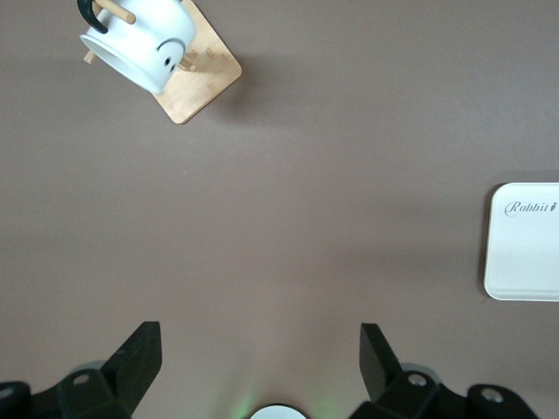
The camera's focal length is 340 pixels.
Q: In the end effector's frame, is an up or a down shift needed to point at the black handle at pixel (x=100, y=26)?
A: up
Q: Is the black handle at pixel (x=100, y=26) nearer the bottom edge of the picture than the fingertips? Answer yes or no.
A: no
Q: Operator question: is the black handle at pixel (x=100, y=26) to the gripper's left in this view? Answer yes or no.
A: yes
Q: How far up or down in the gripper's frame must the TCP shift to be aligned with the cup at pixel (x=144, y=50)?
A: 21.0cm up
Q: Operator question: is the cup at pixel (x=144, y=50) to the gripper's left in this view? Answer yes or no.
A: yes
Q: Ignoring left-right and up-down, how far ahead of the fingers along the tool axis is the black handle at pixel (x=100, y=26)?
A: about 17.6cm
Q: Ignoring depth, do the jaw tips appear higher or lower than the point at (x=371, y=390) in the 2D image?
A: higher
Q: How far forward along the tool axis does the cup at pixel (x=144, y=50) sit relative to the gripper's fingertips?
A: about 19.3cm
